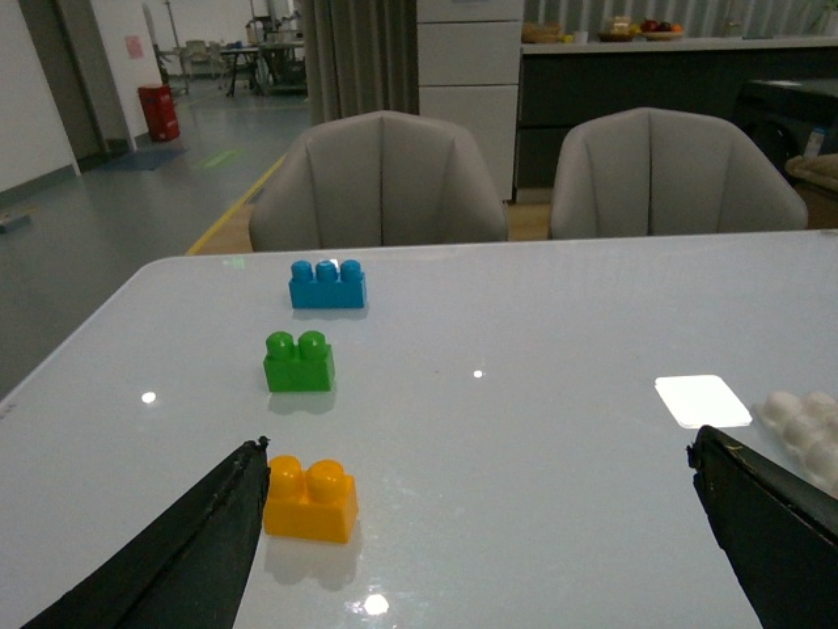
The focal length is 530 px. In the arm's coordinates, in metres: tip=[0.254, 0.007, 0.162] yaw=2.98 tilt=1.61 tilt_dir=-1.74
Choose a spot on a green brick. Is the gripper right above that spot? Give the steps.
Green brick: at (299, 363)
Going straight down, the gripper lands: below the picture
Gap right in the picture ≈ -0.120 m
Gap up in the picture ≈ 0.365 m
Picture right, in the arm's axes = (cos(yaw), sin(yaw)) = (cos(2.98), sin(2.98)) = (-0.987, 0.161)
Picture up, in the arm's axes = (-sin(yaw), cos(yaw)) = (-0.161, -0.987)
Move = gap right × picture right + gap up × picture up = -0.120 × (-0.987, 0.161) + 0.365 × (-0.161, -0.987) = (0.060, -0.380) m
Target = tip + move = (0.254, 0.007) + (0.060, -0.380) = (0.314, -0.373) m
Length of the move = √(0.060² + (-0.380)²) = 0.385 m
Lined up (within 0.02 m)? 0.385 ≥ 0.02, so no
